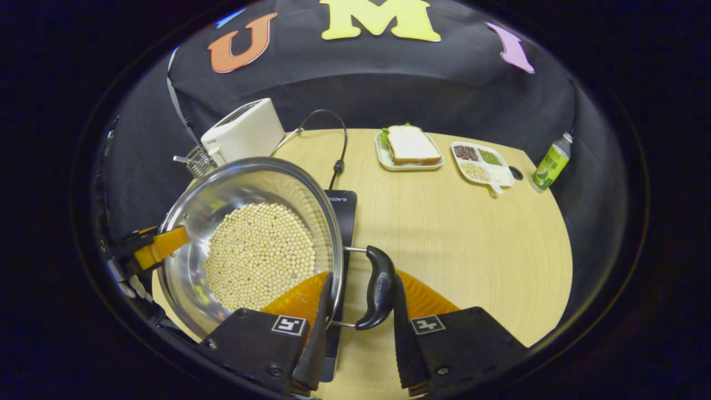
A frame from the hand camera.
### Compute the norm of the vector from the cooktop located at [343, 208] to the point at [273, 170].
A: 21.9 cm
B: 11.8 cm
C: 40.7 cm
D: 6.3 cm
B

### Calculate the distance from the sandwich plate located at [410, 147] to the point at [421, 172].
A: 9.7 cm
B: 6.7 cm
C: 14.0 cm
B

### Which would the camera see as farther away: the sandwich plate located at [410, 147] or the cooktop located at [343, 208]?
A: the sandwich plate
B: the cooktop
A

